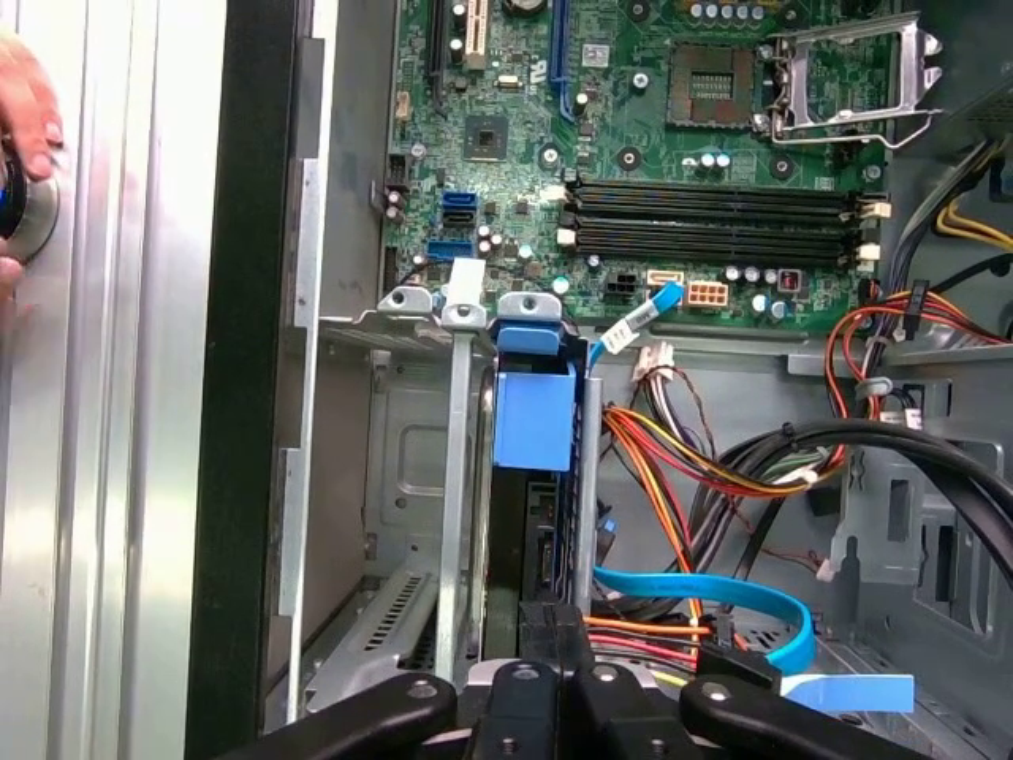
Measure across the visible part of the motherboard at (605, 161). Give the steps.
True span ≈ 24.3 cm
Opposite edges: (389, 158), (886, 167)
Span in pixels = √((886 - 389)² + (167 - 158)²) = 497 px
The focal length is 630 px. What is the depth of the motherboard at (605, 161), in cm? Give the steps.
Distance from the camera = focal length · true span / span in pixels = 630 · 24.3 / 497 = 30.8 cm
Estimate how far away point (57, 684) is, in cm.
34.0
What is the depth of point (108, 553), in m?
0.340
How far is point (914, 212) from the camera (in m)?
0.309
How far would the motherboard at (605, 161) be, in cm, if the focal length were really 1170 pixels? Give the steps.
Distance from the camera = focal length · true span / span in pixels = 1170 · 24.3 / 497 = 57.2 cm
